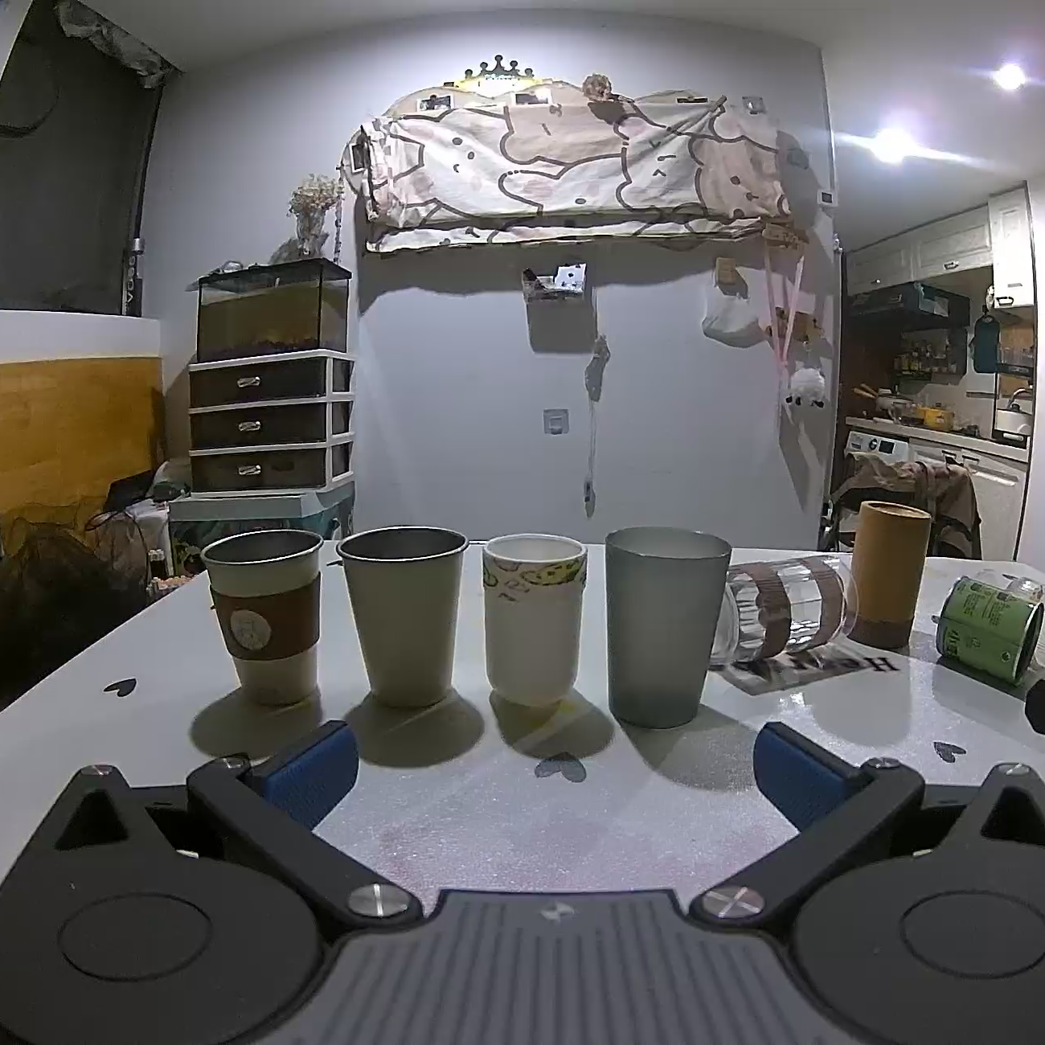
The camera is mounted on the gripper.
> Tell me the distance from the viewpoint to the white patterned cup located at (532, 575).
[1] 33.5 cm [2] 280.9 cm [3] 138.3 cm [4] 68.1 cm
1
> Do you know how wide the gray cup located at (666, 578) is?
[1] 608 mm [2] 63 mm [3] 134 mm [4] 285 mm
2
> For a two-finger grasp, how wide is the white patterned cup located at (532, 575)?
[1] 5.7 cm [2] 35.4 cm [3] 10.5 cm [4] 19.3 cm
1
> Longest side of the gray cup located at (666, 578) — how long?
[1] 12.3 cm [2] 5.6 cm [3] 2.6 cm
1
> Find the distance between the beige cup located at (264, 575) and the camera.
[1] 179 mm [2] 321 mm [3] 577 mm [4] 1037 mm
2
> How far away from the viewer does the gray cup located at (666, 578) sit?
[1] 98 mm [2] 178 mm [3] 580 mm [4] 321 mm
4
